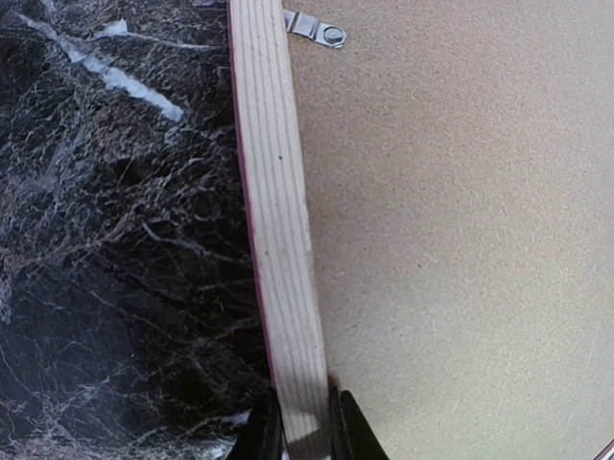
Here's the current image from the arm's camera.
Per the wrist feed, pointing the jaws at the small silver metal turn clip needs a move up.
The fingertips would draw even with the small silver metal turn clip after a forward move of 4 cm.
